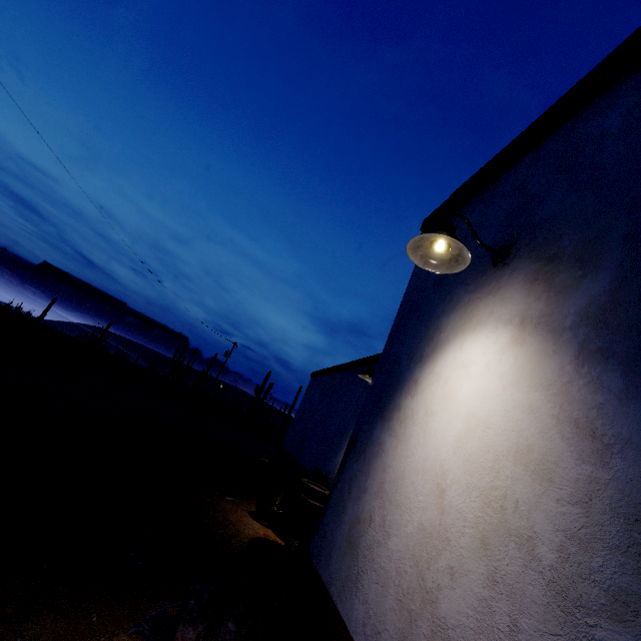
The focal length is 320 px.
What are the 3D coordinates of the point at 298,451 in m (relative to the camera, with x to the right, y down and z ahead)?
(-0.73, 4.46, 10.93)

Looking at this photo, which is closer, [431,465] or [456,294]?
[431,465]

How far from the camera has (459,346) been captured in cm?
247

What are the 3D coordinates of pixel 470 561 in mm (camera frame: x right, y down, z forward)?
(722, 1162, 1546)

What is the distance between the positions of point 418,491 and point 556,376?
44.4 inches

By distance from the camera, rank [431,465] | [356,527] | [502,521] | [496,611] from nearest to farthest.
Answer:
[496,611]
[502,521]
[431,465]
[356,527]

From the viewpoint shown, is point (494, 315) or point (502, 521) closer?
point (502, 521)

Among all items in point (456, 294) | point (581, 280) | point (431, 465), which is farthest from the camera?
point (456, 294)

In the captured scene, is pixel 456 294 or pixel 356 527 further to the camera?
pixel 456 294

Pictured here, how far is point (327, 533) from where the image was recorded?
2.97 metres

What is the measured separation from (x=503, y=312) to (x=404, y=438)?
47.5 inches

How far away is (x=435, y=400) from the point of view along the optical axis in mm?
2424

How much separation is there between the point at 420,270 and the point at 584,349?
258cm

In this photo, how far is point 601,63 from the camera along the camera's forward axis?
2381 millimetres

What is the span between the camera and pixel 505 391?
185cm

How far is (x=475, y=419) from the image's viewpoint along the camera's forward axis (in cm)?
196

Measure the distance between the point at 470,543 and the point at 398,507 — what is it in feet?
2.27

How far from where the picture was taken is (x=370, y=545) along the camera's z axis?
231 centimetres

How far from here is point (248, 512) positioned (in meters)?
6.22

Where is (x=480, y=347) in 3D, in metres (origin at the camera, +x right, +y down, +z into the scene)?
(1.12, 0.19, 2.24)

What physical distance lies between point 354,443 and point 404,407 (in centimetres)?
87

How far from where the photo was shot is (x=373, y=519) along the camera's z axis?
2.42 meters

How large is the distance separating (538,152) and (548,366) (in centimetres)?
213
